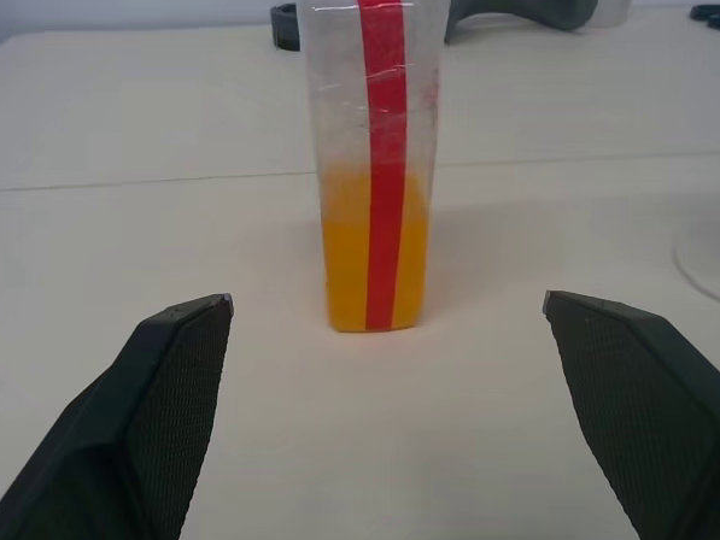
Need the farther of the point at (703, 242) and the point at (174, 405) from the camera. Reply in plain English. The point at (703, 242), it's more distant.
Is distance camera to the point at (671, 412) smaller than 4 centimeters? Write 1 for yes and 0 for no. 0
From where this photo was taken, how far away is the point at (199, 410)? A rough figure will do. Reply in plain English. The depth is 8 centimeters.
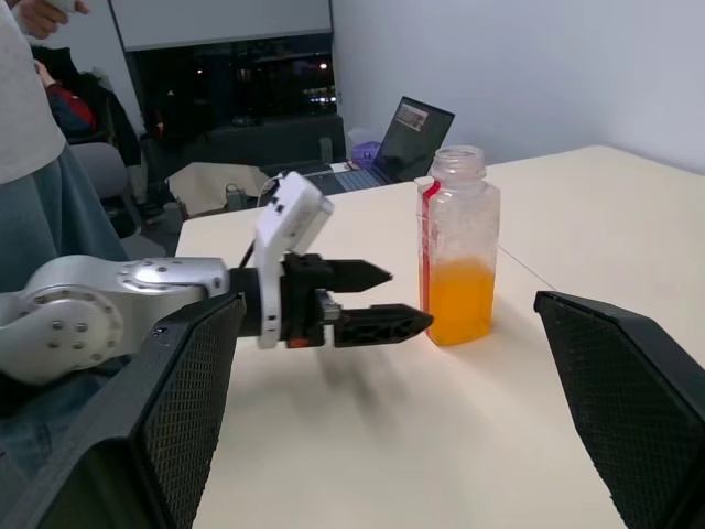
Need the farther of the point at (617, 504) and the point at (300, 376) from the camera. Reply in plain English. The point at (300, 376), it's more distant.
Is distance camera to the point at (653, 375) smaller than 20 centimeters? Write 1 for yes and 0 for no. 1
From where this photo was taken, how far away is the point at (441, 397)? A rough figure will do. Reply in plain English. The depth is 31 centimeters.
